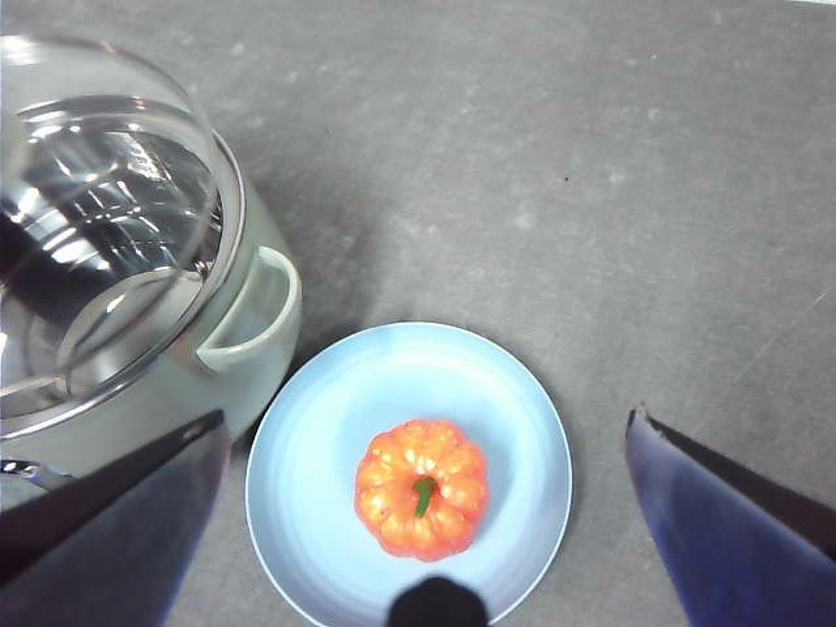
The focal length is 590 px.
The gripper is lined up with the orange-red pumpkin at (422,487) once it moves zero centimetres left and thirteen centimetres down.
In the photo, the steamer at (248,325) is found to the left of the gripper.
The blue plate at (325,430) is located twenty-eight centimetres from the end effector's fingertips.
